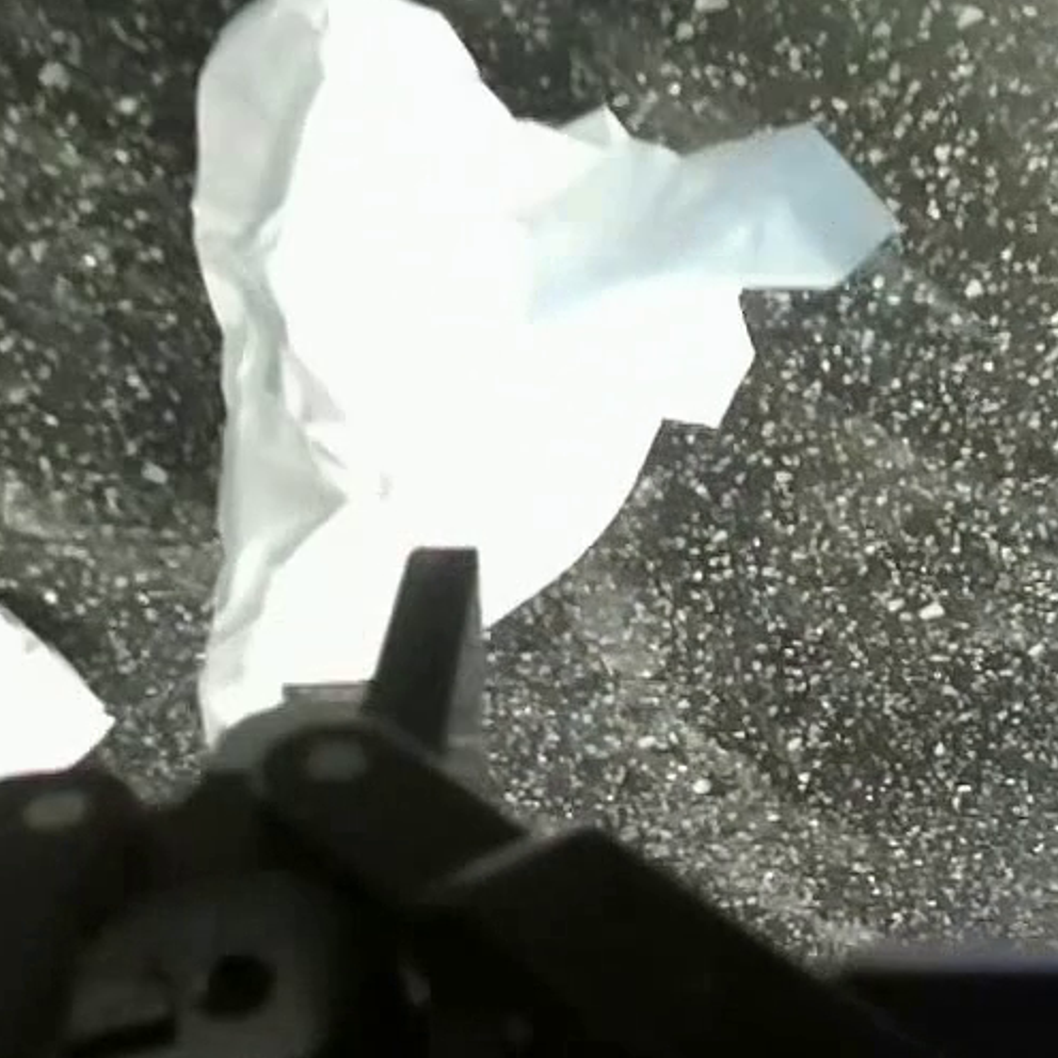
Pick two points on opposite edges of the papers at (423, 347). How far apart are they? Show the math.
Real span ≈ 9.5 cm
Endpoints: (196, 120), (605, 529)
Apparent span = √((605 - 196)² + (529 - 120)²) = 578 px
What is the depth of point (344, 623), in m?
0.251
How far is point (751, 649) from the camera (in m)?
0.357
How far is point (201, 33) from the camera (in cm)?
24.5
